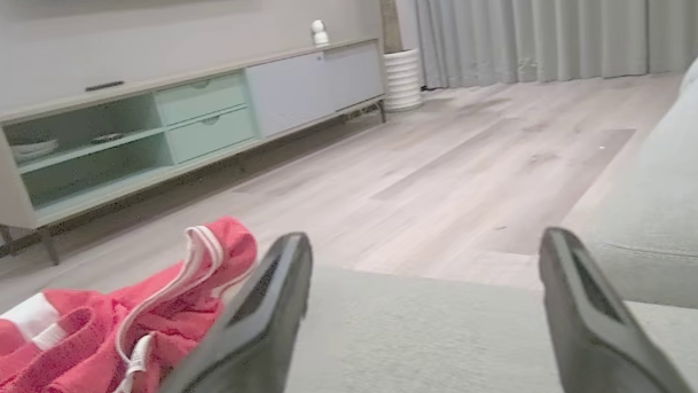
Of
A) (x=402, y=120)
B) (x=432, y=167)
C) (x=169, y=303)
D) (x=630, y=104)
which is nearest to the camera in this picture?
(x=169, y=303)

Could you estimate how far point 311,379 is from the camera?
0.39 metres

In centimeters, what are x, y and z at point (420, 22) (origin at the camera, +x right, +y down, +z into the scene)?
(54.4, -132.9, 429.1)

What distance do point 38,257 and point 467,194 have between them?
5.024ft

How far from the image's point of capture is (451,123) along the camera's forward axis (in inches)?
119.29

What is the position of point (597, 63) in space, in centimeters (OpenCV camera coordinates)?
(164.7, -88.6, 359.4)

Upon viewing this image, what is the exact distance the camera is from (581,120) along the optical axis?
100.21 inches

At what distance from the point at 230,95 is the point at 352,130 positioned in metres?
0.96

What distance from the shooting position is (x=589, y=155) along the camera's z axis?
2.03 m

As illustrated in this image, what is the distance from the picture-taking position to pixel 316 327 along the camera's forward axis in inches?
18.25

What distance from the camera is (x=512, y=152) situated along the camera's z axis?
2253mm

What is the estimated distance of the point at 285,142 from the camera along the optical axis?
3314 millimetres

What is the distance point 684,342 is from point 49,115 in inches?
85.30

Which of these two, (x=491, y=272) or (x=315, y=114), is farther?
(x=315, y=114)

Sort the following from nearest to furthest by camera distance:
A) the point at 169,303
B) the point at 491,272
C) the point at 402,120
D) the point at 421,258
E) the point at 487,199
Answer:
the point at 169,303
the point at 491,272
the point at 421,258
the point at 487,199
the point at 402,120

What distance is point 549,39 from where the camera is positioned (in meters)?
3.73

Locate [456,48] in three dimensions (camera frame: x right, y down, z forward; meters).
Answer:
(0.807, -1.108, 4.182)

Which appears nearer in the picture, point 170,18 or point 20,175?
point 20,175

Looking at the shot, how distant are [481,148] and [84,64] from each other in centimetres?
167.8

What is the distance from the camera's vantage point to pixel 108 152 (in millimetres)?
2351

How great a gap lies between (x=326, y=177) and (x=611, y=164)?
45.48 inches

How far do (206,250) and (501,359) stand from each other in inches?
9.27

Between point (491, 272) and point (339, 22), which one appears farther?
point (339, 22)
